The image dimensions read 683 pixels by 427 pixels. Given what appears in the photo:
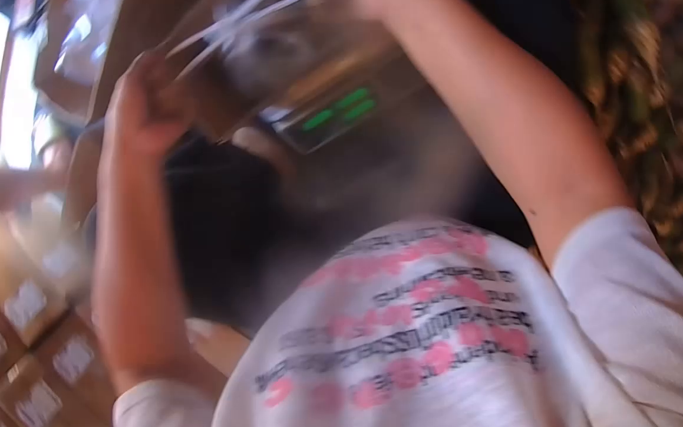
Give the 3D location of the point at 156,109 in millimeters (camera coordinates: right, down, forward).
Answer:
(-173, -91, 296)

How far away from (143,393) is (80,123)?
1.597 feet

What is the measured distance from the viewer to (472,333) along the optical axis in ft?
0.654

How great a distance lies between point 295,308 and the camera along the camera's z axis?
274mm

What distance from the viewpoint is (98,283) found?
269 mm

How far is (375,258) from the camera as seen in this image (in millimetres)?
305

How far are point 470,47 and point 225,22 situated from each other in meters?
0.232

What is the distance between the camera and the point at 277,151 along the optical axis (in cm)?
64.1

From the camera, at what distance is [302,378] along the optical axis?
22.1 cm

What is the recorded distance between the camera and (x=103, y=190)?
0.274 meters

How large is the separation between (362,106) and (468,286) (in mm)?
457

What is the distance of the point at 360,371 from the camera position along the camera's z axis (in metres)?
0.222

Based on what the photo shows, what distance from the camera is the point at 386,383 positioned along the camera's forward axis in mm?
209

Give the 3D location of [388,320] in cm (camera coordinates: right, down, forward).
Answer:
(3.2, 7.6, 24.8)

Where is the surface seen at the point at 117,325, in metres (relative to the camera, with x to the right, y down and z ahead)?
(-0.192, 0.103, 0.261)

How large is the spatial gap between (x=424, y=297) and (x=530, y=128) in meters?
0.136
